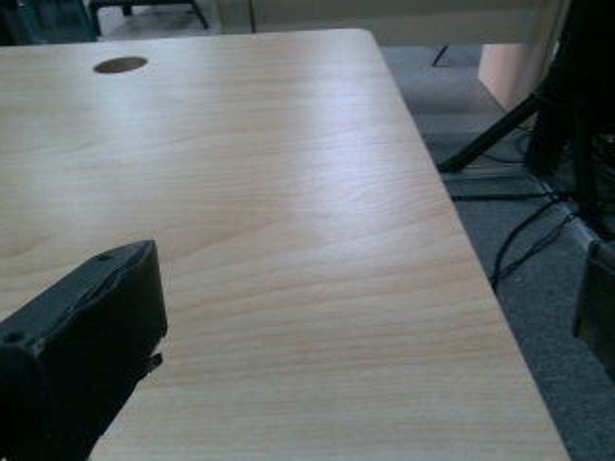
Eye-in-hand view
How far is the surface at (583, 56) away from the surface at (327, 212) in inches? Roughly is fine. Reply in plain English.
I get 49 inches.
Tell me how far it is between the surface at (379, 212) and the surface at (575, 412). I need it in inches. Roughly is fine. Reply in plain English.
approx 31 inches
Estimate depth: the surface at (379, 212). I need it in inches. Roughly is fine. Reply in plain English.
It's about 8 inches away.
For this image, is the camera closer to the surface at (575, 412) or not, when compared with the surface at (362, 123)? Reply YES or NO.
NO
Please tell me the depth of the surface at (550, 340) as seen from the camera. I need it in inches. Roughly is fine. Reply in plain English.
Looks like 34 inches.
Could you tell me how far apart the surface at (554, 388) and the surface at (550, 340) really are in inches? Roughly is fine. Reply in plain English.
Somewhere around 4 inches.
From where the camera sits, does the surface at (583, 56) lie nearer than the surface at (554, 388)? Reply YES or NO.
NO
How far does the camera sit from the surface at (327, 212) in inches? Roughly is fine. Reply in plain English.
8 inches.
